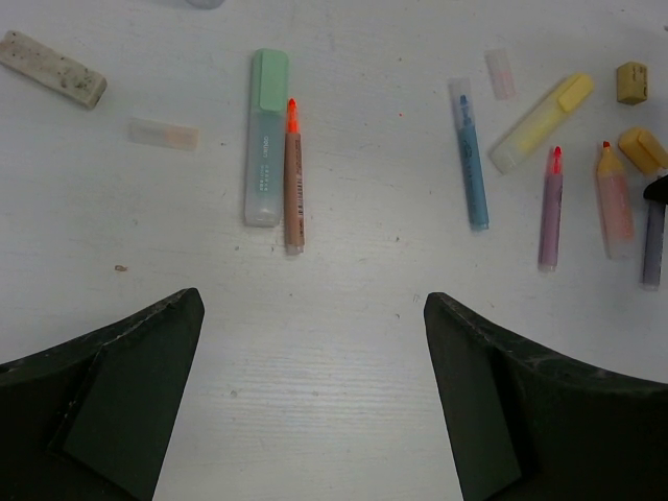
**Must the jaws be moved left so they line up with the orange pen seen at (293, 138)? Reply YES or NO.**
YES

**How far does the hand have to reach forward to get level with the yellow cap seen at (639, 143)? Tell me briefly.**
Roughly 8.6 inches.

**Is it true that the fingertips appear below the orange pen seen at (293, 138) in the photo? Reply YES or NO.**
YES.

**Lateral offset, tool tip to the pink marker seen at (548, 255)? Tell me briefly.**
Probably 7.2 inches right.

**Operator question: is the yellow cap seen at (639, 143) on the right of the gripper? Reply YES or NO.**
YES

